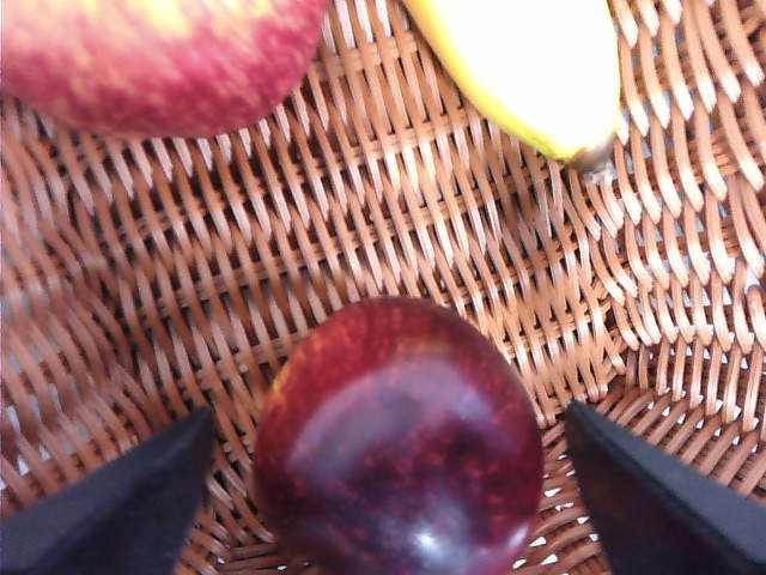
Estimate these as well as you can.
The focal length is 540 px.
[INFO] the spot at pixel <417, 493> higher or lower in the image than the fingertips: Lower.
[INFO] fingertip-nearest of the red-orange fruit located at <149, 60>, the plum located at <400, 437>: The plum.
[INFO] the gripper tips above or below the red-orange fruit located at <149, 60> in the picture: Below.
